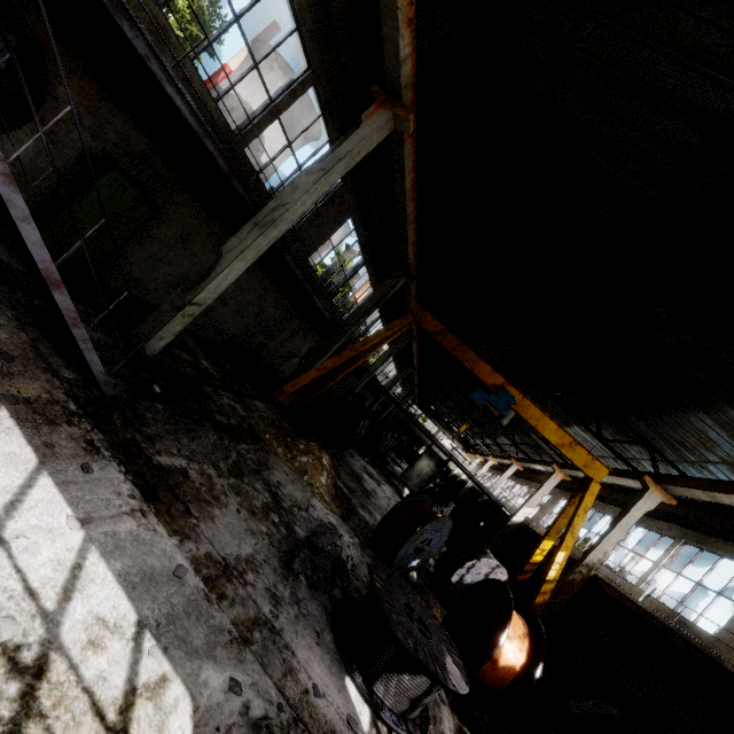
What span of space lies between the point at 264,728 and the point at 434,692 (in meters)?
2.86

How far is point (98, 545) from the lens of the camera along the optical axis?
3482mm

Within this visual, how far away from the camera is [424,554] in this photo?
10.1 m

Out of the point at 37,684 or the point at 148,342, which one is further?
the point at 148,342

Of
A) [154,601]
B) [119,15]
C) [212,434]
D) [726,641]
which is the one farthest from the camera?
[726,641]

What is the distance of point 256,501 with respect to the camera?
22.1 ft

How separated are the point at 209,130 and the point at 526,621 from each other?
10924 mm

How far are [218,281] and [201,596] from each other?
5919 mm

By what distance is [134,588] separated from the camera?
3.43 m

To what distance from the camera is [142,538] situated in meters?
3.97

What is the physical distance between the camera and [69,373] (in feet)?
17.3

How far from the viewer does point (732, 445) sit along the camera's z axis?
1112 centimetres

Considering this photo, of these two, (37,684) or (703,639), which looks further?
(703,639)

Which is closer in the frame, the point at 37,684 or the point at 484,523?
the point at 37,684

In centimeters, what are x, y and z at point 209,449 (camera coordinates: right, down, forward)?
(-296, 154, 689)

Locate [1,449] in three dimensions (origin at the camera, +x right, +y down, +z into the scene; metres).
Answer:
(-3.46, 0.78, 3.48)

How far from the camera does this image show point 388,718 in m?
4.75

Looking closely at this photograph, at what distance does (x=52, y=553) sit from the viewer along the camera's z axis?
3084 millimetres

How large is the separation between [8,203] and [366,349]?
1300cm

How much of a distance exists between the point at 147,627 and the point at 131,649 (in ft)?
0.82

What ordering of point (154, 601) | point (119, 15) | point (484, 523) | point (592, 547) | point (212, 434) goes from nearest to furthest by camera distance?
point (154, 601), point (119, 15), point (212, 434), point (592, 547), point (484, 523)

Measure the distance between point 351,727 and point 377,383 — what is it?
71.9ft

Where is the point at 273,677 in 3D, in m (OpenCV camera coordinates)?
(-0.99, 3.30, 3.90)
